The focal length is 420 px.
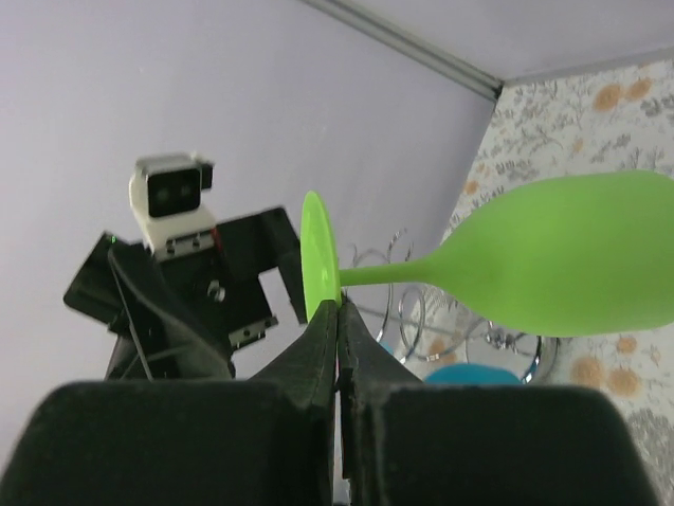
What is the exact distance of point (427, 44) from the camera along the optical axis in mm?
732

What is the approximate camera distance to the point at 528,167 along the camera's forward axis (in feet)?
2.09

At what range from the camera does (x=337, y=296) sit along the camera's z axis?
0.14 meters

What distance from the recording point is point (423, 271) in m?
0.18

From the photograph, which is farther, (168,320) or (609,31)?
(609,31)

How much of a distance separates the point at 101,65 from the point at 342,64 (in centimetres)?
38.6

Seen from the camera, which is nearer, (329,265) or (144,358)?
(329,265)

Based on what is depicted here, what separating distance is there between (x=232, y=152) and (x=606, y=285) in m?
0.65

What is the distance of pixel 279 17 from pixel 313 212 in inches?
25.26

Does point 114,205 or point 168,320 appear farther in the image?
point 114,205

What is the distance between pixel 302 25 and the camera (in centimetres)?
69.6

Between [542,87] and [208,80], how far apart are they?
0.54m

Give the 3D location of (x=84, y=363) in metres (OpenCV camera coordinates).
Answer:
(-0.457, 0.200, 0.744)

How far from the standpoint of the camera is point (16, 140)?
63.3 centimetres

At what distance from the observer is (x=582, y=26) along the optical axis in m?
0.51

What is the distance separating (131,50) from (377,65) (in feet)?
1.33

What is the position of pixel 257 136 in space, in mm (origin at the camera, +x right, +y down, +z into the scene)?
(-138, -203, 723)

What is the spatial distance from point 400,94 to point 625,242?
66.9 centimetres

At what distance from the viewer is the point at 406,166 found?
80.9cm

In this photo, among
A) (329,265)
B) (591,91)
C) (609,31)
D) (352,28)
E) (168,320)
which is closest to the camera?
(329,265)

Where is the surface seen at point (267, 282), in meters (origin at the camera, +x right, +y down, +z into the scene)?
(-0.133, 0.056, 0.793)

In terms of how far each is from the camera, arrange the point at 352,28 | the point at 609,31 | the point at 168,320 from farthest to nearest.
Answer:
the point at 352,28, the point at 609,31, the point at 168,320

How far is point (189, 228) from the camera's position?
32.7cm
